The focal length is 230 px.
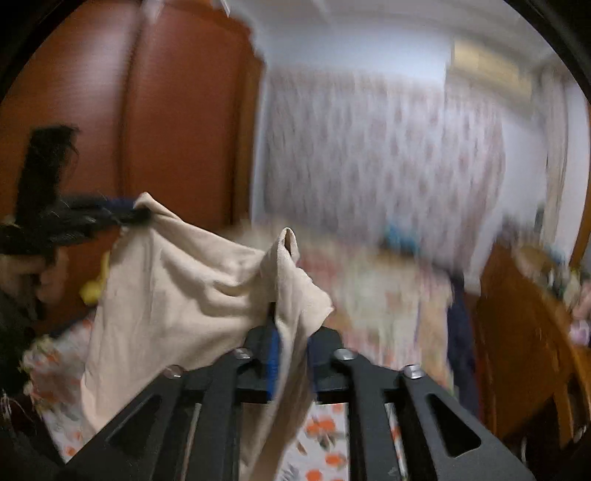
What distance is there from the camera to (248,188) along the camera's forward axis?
230.9cm

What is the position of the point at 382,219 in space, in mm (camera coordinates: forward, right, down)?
(1907, 770, -299)

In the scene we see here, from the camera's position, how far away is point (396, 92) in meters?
1.437

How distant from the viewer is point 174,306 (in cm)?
15.8

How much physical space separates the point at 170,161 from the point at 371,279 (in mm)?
1149

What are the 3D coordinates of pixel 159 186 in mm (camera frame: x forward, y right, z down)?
(885, -620, -306)

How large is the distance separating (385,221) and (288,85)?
1.608 meters

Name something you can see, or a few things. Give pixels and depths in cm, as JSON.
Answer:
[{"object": "beige garment", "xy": [177, 292], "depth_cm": 16.6}, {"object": "wooden wardrobe", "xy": [129, 130], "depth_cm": 63.3}]

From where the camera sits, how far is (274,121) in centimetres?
199.0

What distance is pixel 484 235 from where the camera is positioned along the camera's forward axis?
59.12 inches

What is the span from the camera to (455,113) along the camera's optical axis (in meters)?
1.270

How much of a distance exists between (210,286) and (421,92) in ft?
6.951

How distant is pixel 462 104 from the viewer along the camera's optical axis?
120.3 cm

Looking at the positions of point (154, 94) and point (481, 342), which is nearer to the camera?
point (154, 94)

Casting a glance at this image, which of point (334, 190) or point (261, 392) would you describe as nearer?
point (261, 392)

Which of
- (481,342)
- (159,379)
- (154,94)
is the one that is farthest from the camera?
(481,342)

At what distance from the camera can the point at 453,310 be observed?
92.3 cm

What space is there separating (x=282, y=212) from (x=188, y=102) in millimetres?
1550
